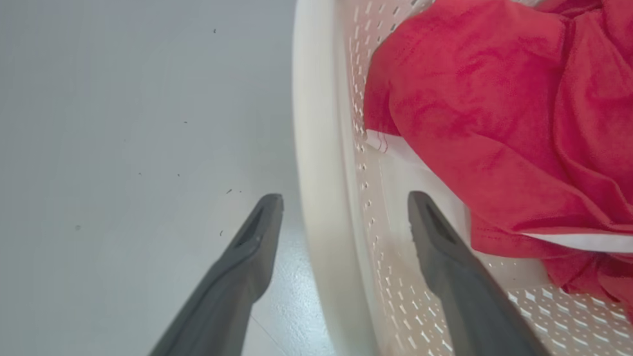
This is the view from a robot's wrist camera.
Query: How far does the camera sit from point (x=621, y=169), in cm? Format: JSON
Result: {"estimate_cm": 15.0}
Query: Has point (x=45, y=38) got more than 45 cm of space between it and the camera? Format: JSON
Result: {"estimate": false}
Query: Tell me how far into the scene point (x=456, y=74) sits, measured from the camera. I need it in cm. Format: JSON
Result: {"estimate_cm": 18.6}
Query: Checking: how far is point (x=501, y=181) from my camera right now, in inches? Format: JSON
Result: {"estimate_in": 7.0}
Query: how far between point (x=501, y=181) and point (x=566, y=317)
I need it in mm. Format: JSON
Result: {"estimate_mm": 85}
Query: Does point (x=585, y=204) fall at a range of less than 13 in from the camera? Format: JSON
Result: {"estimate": true}
